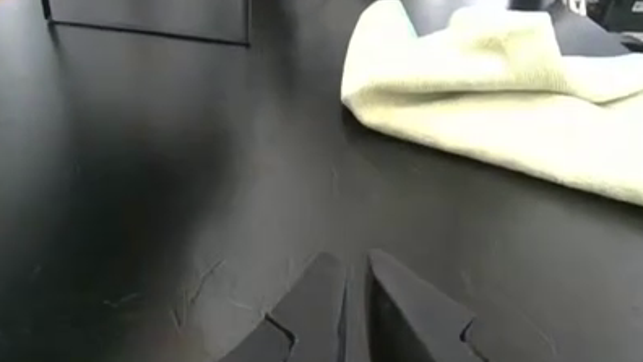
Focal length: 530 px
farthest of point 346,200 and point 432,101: point 432,101
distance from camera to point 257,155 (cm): 34.6
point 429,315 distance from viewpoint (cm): 7.6
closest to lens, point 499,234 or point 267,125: point 499,234
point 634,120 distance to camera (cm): 39.7
